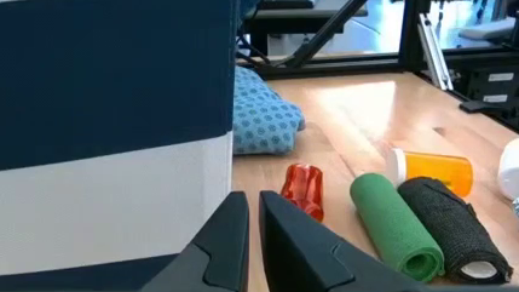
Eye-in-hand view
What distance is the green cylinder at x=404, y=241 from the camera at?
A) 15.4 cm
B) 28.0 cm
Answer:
B
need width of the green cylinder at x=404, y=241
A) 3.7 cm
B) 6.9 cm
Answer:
A
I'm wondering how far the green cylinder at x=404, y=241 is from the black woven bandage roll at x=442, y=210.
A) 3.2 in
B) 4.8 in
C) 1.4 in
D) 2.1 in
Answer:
D
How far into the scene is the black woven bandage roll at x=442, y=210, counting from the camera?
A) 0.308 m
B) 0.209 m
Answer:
A
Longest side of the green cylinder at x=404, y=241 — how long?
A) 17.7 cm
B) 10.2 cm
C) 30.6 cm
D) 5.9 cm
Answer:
B
